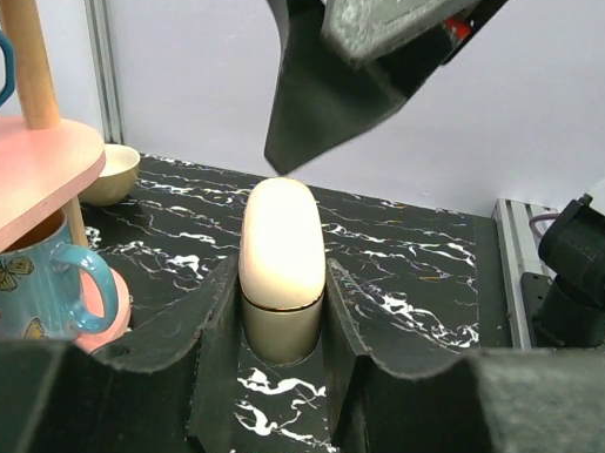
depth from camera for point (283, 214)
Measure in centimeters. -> 12.4 cm
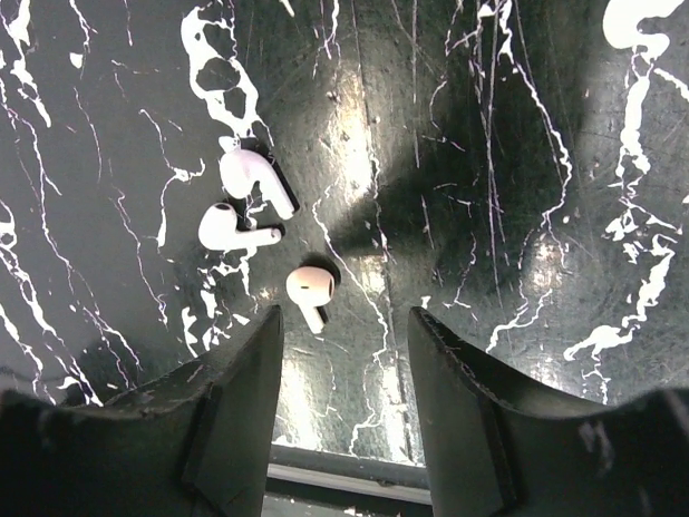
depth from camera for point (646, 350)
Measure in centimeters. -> 14.7 cm
